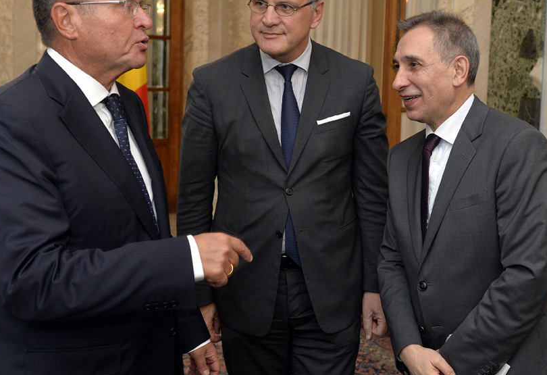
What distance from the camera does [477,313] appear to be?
72.3 inches

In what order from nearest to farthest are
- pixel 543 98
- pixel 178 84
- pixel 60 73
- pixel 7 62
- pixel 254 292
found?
pixel 60 73
pixel 254 292
pixel 543 98
pixel 7 62
pixel 178 84

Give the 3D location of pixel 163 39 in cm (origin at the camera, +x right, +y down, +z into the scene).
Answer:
(-144, -192, 843)

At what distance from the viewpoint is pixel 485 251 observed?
188 cm

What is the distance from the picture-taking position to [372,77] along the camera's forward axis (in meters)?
2.40

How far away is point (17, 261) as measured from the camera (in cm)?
137

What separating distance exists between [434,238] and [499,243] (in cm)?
18

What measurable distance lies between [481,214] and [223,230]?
36.7 inches

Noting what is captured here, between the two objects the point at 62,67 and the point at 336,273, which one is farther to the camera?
the point at 336,273

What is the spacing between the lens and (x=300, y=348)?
7.71ft

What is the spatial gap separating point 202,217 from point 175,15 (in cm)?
647

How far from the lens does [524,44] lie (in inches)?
171

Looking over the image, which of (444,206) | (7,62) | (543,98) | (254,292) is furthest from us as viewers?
(7,62)

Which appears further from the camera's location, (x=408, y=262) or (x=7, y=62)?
(x=7, y=62)

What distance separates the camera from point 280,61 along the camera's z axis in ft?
7.58

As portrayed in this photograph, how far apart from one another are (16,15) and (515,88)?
16.6ft

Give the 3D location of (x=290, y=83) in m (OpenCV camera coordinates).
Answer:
(0.06, -0.37, 2.33)

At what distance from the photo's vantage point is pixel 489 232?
1.87 metres

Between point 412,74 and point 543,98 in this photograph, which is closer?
point 412,74

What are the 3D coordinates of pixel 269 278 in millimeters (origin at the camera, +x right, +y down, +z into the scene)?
(-15, 316, 2262)

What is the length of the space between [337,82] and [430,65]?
429 mm

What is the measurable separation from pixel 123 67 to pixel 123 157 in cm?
26

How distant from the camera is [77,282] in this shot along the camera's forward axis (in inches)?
54.5
